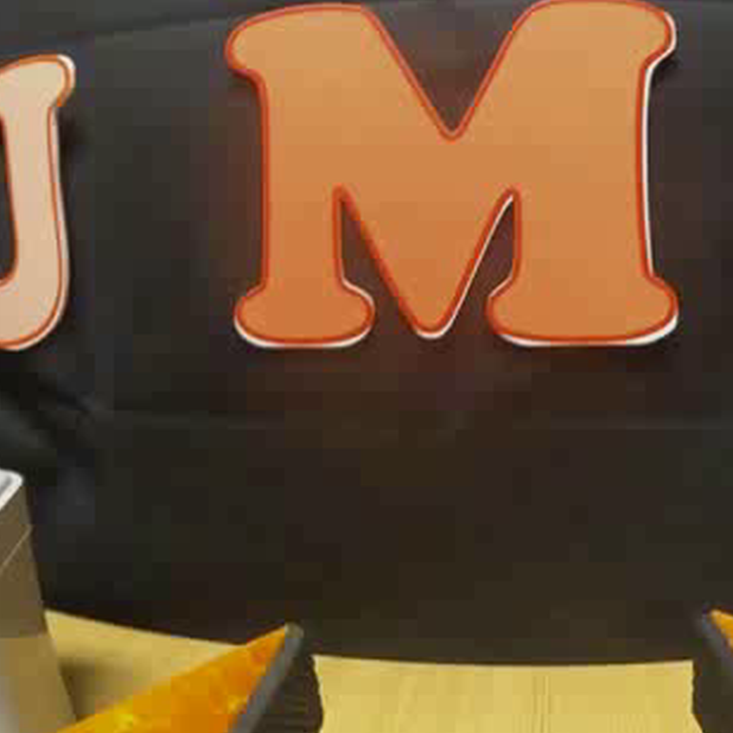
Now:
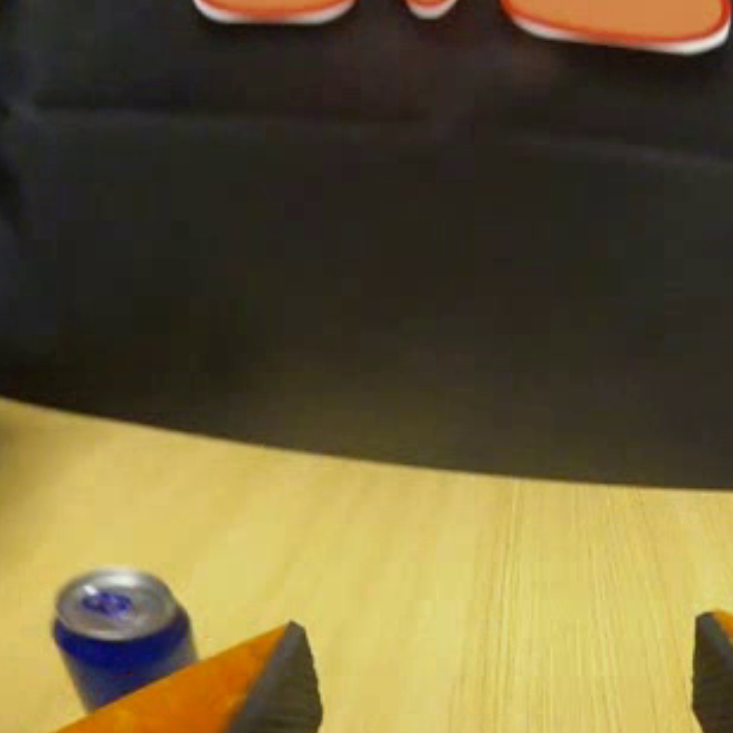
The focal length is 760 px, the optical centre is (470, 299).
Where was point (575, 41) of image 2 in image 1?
[553, 346]
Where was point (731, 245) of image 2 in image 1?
[702, 478]
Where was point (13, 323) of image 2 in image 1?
[109, 569]
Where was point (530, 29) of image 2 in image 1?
[515, 341]
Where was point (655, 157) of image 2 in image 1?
[630, 420]
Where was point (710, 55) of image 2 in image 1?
[664, 340]
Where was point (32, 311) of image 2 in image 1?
[125, 562]
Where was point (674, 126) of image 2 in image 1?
[644, 396]
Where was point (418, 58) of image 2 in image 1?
[428, 363]
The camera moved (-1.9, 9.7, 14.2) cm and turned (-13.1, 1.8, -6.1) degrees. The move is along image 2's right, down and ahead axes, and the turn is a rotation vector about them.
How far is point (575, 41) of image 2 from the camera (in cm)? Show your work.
Match in image 1: (553, 346)
Lens distortion: too large to triangulate
Depth: about 49.1 cm
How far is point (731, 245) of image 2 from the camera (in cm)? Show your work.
Match in image 1: (702, 478)
Lens distortion: too large to triangulate
Depth: about 54.3 cm
